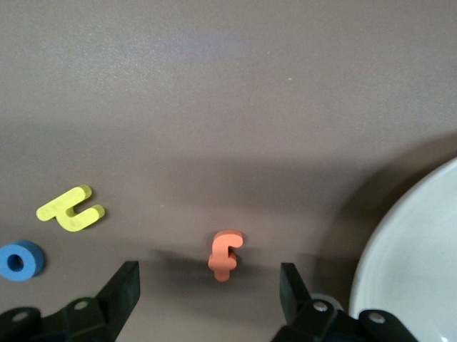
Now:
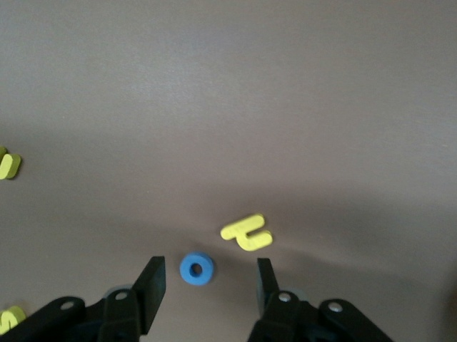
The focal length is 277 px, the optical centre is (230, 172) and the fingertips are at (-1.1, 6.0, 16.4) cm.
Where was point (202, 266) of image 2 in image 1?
[22, 258]
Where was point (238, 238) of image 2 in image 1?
[58, 217]
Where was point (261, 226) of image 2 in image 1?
[83, 200]
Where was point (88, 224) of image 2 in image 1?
out of view
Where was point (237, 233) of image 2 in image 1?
[56, 211]
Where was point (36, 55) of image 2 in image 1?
out of view
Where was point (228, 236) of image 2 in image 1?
[45, 217]
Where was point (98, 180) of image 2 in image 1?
out of view
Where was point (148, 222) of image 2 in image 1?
out of view
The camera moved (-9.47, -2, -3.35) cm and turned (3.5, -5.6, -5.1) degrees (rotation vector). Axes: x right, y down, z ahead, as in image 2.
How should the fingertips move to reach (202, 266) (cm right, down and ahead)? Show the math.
Match in image 1: (22, 258)
Lens distortion: small
Without the rotation = (22, 258) rotated by (-3.5, 5.6, 5.1) degrees = (51, 254)
Shift in x = 51 - 202 = -151 px
Pixels from centre = 51 - 230 = -179 px
Depth = (focal length × move right - pixels from centre × move ahead) / shift = (277 × (-9.47) - (-179) × (-3.35)) / (-151) = (-2623.19 - 599.65) / (-151) = -3222.84 / (-151) = 21.3 cm
Right of the camera = (x - centre x) × depth / focal length = (202 - 230) × 21.3 / 277 = -2.2 cm
Down from the camera = (y - centre y) × depth / focal length = (266 - 172) × 21.3 / 277 = 7.2 cm
From the fingertips = (right, down, depth) - fingertips = (-2.2, 7.2, 21.3) - (-1.1, 6.0, 16.4) = (-1.1, 1.2, 4.9) cm
Is that point where the fingertips would close? no
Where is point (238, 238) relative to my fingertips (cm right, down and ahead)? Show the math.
Match in image 1: (58, 217)
Lens distortion: small
Without the rotation = (58, 217) rotated by (-3.5, 5.6, 5.1) degrees = (88, 218)
Shift in x = 88 - 238 = -150 px
Pixels from centre = 88 - 230 = -142 px
Depth = (focal length × move right - pixels from centre × move ahead) / shift = (277 × (-9.47) - (-142) × (-3.35)) / (-150) = (-2623.19 - 475.7) / (-150) = -3098.89 / (-150) = 20.7 cm
Right of the camera = (x - centre x) × depth / focal length = (238 - 230) × 20.7 / 277 = 0.6 cm
Down from the camera = (y - centre y) × depth / focal length = (238 - 172) × 20.7 / 277 = 4.9 cm
From the fingertips = (right, down, depth) - fingertips = (0.6, 4.9, 20.7) - (-1.1, 6.0, 16.4) = (1.7, -1.1, 4.3) cm
Is that point where the fingertips would close? no
